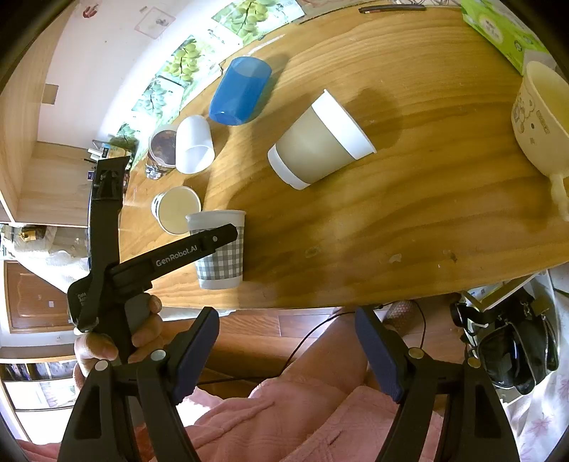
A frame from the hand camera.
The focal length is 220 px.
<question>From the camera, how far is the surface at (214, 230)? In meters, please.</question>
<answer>0.20 meters</answer>
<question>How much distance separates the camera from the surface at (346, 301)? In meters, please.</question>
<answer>0.20 meters</answer>
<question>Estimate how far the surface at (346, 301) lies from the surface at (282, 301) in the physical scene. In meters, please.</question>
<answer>0.07 meters</answer>
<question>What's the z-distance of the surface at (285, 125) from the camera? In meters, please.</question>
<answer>0.25 meters</answer>
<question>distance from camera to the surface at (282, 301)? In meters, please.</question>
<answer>0.24 meters</answer>
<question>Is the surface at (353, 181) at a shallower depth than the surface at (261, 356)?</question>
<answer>yes</answer>
